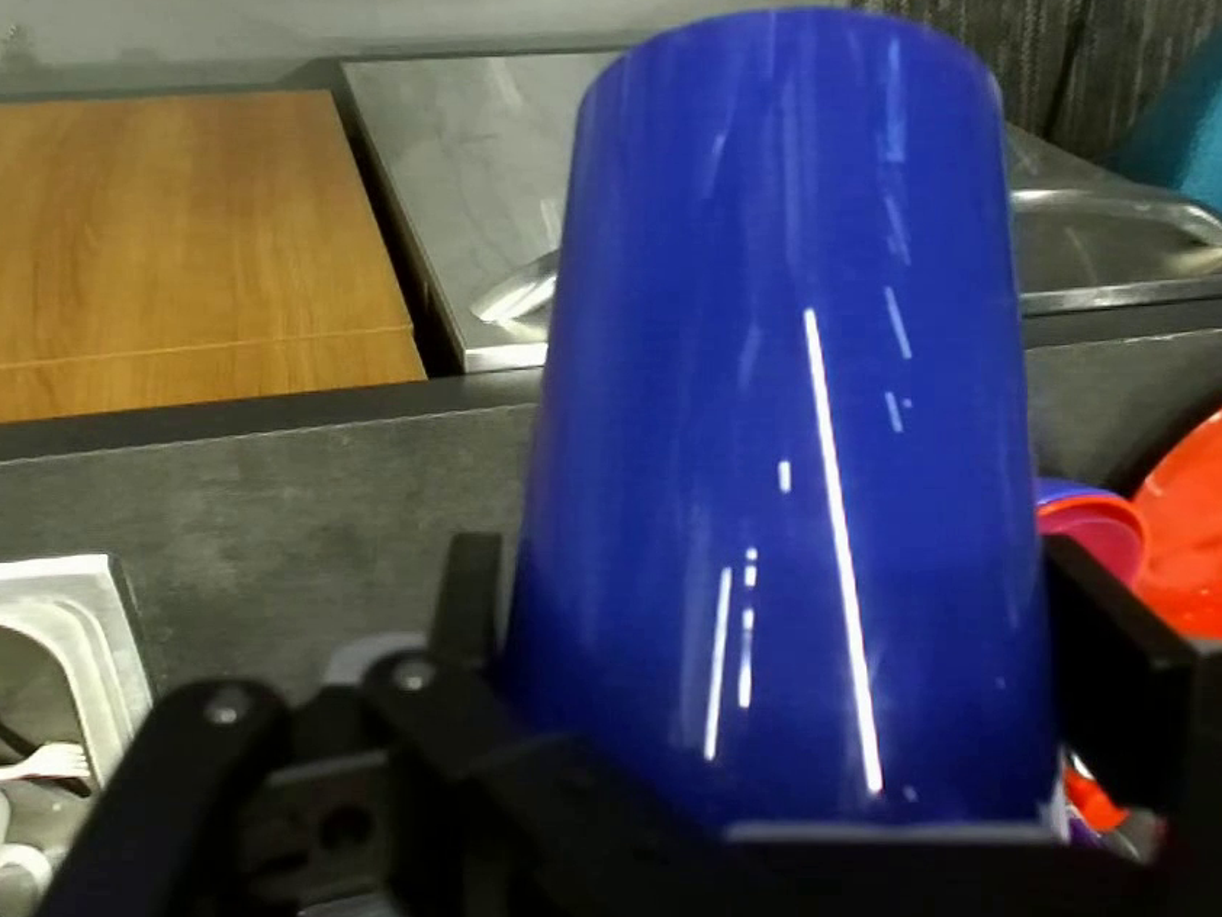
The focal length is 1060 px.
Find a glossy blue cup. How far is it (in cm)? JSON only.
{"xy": [778, 601], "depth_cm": 12.1}
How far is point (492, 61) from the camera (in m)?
1.13
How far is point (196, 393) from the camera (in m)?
0.59
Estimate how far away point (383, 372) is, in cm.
62.1
